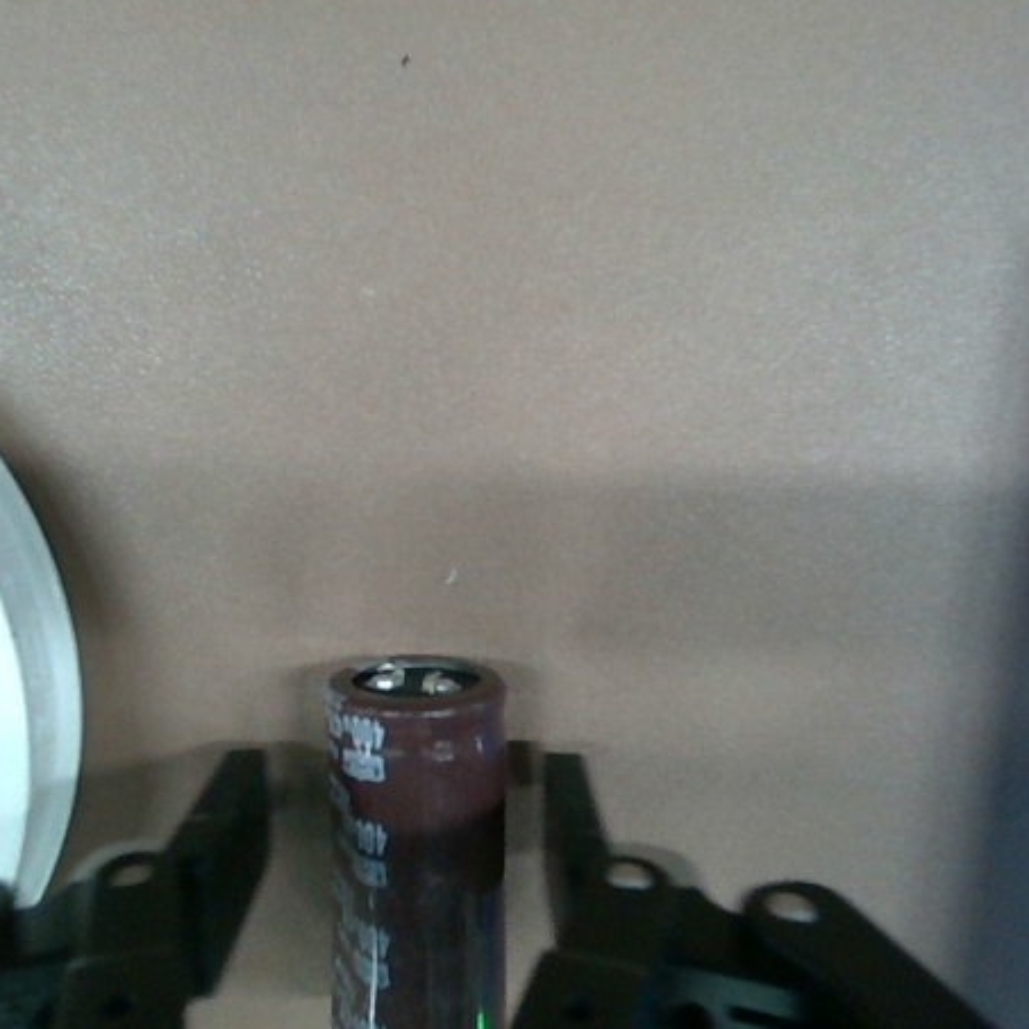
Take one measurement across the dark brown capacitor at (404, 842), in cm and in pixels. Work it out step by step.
Actual span ≈ 2.7 cm
Endpoints: (332, 842), (503, 842)
Apparent span = 503 - 332 = 171 px
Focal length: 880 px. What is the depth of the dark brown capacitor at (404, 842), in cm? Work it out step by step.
Distance from the camera = focal length * actual span / apparent span = 880 * 2.7 / 171 = 13.9 cm
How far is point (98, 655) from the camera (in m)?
0.156
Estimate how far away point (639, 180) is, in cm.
15.4
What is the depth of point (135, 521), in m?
0.155
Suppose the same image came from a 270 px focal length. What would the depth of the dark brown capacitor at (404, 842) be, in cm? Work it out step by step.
Distance from the camera = focal length * actual span / apparent span = 270 * 2.7 / 171 = 4.3 cm
